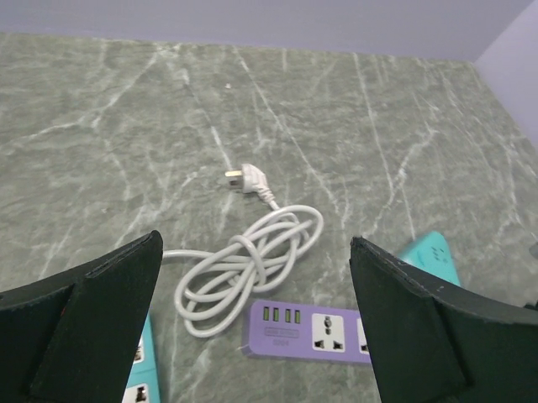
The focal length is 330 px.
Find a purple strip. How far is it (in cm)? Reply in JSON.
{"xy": [307, 330], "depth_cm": 31.2}
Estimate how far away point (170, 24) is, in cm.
47.3
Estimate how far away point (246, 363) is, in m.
0.311
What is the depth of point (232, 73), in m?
0.497
